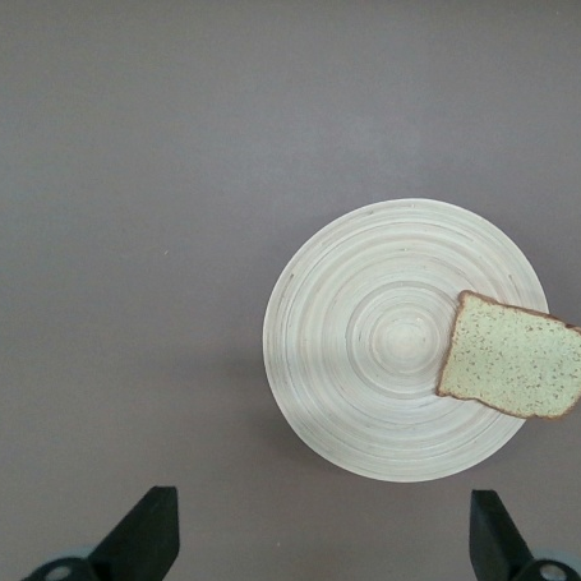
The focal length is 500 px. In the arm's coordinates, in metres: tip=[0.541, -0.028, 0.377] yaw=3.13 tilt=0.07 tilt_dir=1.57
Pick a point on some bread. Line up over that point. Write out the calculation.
Bread: at (516, 359)
Where the gripper would land: (347, 314)
Offset right in the image ≈ 0.173 m
Offset up in the image ≈ -0.044 m
Image right, in the arm's axes = (cos(yaw), sin(yaw)) = (cos(3.13), sin(3.13)) = (-1.000, 0.012)
Image up, in the arm's axes = (-sin(yaw), cos(yaw)) = (-0.012, -1.000)
Move = offset right · image right + offset up · image up = 0.173 · (-1.000, 0.012) + (-0.044) · (-0.012, -1.000) = (-0.172, 0.046) m
Target = tip + move = (0.541, -0.028) + (-0.172, 0.046) = (0.369, 0.018) m
Distance to move = √((-0.172)² + 0.046²) = 0.178 m
Already lined up (within 0.02 m)? 0.178 ≥ 0.02, so no
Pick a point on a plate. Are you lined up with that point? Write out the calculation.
Plate: at (354, 370)
Where the gripper would land: (347, 314)
Offset right in the image ≈ 0.006 m
Offset up in the image ≈ -0.063 m
Image right, in the arm's axes = (cos(yaw), sin(yaw)) = (cos(3.13), sin(3.13)) = (-1.000, 0.012)
Image up, in the arm's axes = (-sin(yaw), cos(yaw)) = (-0.012, -1.000)
Move = offset right · image right + offset up · image up = 0.006 · (-1.000, 0.012) + (-0.063) · (-0.012, -1.000) = (-0.005, 0.063) m
Target = tip + move = (0.541, -0.028) + (-0.005, 0.063) = (0.536, 0.035) m
Distance to move = √((-0.005)² + 0.063²) = 0.063 m
Lined up (within 0.02 m)? 0.063 ≥ 0.02, so no
